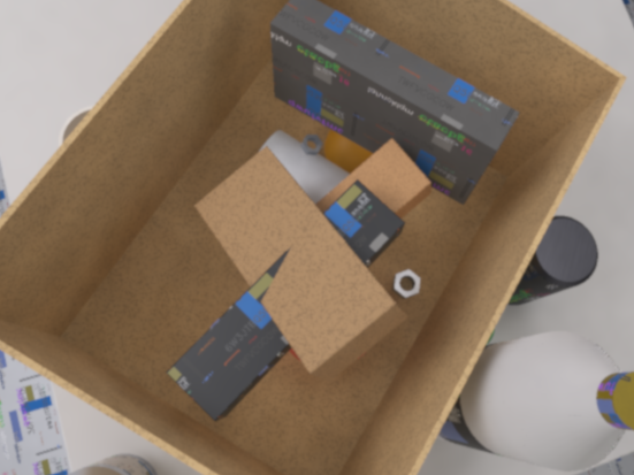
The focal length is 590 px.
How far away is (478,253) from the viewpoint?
558 millimetres

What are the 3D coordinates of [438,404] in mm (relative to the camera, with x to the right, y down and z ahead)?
(81, 111, 386)

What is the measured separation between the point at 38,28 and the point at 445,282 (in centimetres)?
50.2

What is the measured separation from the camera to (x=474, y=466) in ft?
1.881

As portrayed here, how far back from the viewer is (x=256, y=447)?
0.558 meters

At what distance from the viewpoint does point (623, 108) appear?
69.4 cm

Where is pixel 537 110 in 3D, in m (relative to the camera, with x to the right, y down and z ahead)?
(0.201, -0.116, 0.531)

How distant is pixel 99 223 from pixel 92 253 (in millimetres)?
37

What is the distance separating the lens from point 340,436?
0.567m

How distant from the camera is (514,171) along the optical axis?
2.069ft

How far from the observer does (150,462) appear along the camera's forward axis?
0.550 metres

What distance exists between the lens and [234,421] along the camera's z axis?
1.846 ft

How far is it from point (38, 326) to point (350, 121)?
1.019 feet

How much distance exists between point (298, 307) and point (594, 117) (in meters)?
0.271

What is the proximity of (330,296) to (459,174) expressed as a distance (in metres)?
0.153

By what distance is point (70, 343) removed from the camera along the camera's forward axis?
0.565 metres

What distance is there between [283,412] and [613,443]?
318mm

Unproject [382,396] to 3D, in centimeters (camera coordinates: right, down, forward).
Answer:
(6.5, 15.8, 58.0)
